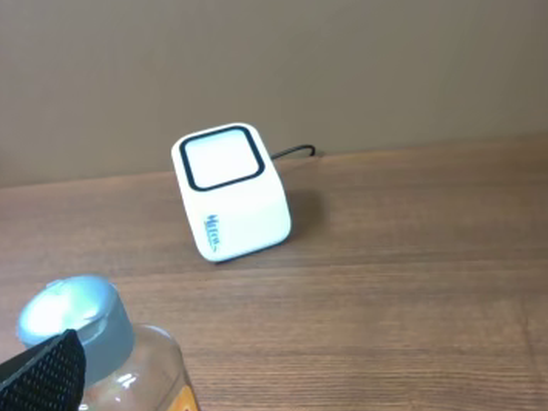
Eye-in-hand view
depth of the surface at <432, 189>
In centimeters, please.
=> 50.2 cm
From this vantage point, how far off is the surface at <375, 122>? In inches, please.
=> 23.4 in
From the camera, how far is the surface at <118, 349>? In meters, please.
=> 0.176 m
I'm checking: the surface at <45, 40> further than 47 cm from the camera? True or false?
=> True
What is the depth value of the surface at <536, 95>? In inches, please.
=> 21.1 in
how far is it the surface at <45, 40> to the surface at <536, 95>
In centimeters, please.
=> 58.8 cm
